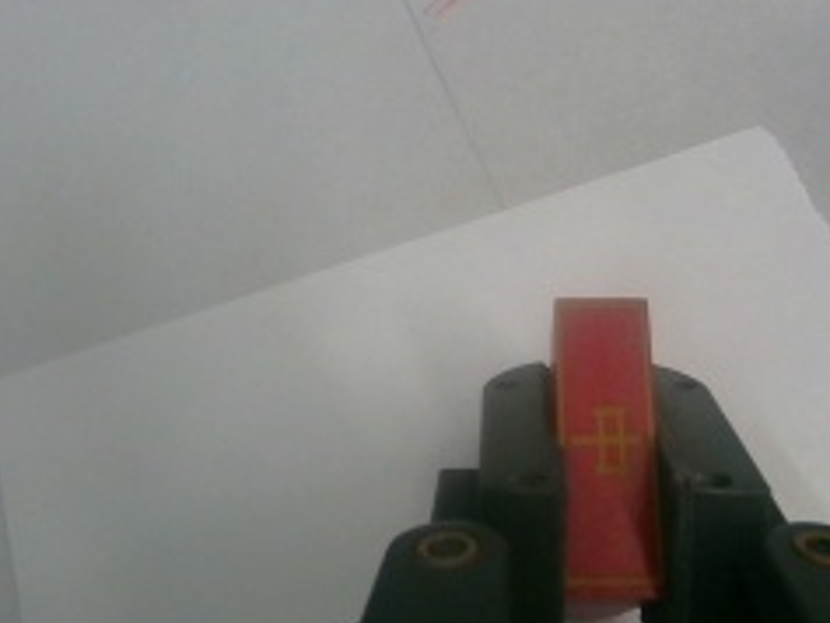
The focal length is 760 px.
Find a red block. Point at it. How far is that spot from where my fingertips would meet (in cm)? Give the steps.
Where the fingertips would meet: pixel (580, 432), depth ≈ 11.2 cm
Red block: pixel (607, 449), depth ≈ 8.8 cm
Forward = object depth − fingertip depth = 8.8 − 11.2 = -2.4 cm
Right of the fingertips ≈ 0.1 cm
Down from the fingertips ≈ 0.1 cm
Straight-line distance = √(forward² + right² + down²) = √((-2.4)² + 0.1² + 0.1²) = 2.4 cm
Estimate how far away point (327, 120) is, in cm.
14.5
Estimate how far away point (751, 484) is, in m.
0.077
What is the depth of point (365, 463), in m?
0.124
